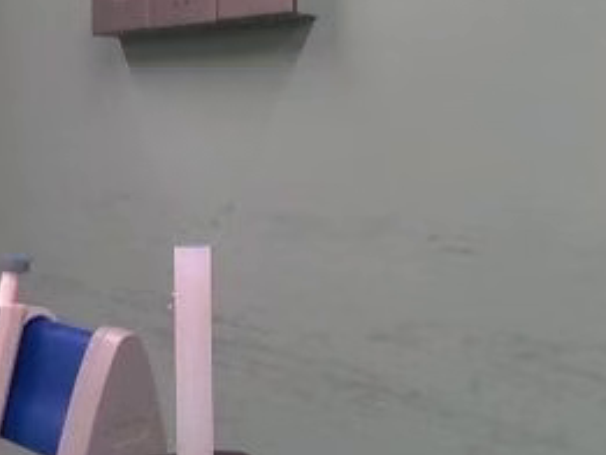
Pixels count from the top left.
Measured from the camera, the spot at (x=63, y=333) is 49 centimeters away.
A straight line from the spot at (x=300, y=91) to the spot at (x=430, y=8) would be 14 centimeters long.
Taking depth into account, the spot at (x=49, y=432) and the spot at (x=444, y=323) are 38 centimeters apart.
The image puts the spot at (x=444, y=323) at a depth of 77 centimeters.
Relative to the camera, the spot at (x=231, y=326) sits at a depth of 89 centimeters.
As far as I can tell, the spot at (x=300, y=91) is 83 centimeters from the camera.
